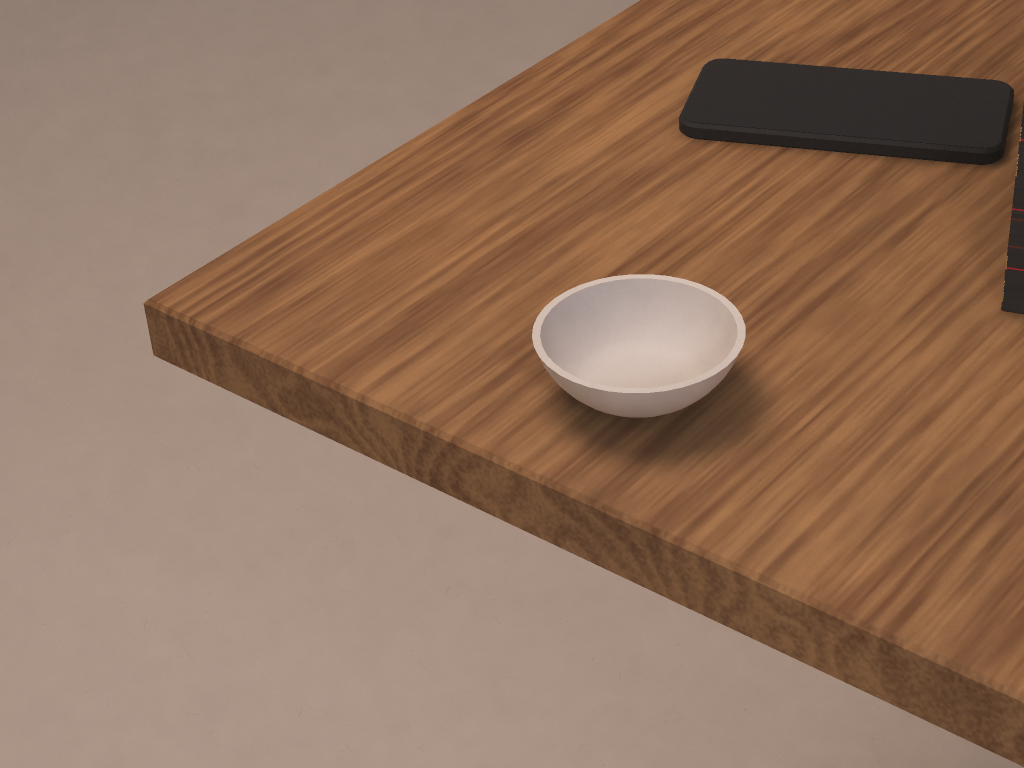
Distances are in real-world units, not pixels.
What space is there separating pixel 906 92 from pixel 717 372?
0.27 metres

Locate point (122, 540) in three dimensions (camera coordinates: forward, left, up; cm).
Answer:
(186.4, 37.3, -15.0)

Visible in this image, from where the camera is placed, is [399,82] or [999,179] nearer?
[999,179]

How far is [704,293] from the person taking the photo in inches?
28.90

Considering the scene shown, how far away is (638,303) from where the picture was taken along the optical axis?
74.6 cm

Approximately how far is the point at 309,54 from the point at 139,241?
0.52 metres

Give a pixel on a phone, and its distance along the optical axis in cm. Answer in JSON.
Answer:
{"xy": [850, 111], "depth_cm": 88.2}

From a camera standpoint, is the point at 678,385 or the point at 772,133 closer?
the point at 678,385

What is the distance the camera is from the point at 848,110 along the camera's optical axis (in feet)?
2.90

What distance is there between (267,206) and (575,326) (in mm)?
1678

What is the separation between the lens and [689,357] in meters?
0.73

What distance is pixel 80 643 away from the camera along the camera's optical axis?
5.734 feet

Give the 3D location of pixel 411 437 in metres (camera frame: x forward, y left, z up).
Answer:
(0.725, 0.037, -0.020)

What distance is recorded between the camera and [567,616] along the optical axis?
1742mm

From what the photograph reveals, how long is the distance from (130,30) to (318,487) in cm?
114.7

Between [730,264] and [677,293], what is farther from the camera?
[730,264]

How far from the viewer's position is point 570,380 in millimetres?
691

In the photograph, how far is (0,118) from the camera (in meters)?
2.61
